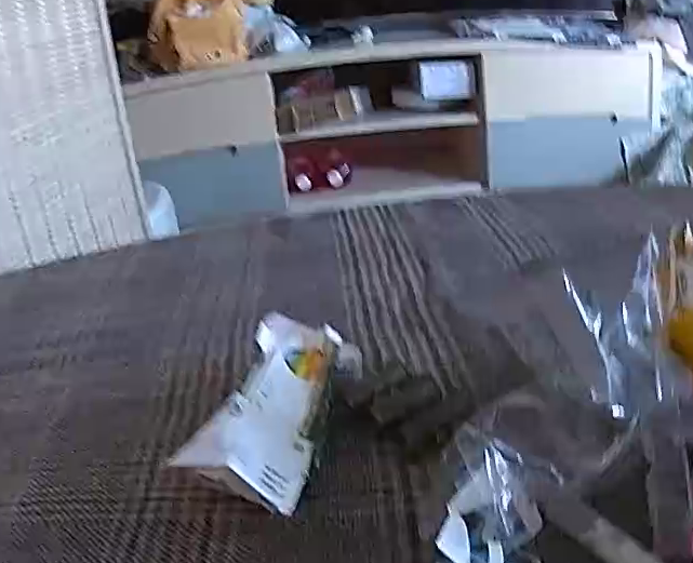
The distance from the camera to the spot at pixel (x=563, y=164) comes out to 163.5 centimetres.
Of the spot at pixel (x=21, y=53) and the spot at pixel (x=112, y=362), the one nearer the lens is the spot at pixel (x=112, y=362).
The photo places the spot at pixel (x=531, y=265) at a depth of 47.0 centimetres.
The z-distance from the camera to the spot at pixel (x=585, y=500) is 24.7 centimetres.
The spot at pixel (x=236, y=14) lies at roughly 155.4 centimetres from the camera.
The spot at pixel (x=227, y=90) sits 152.3 centimetres from the camera.
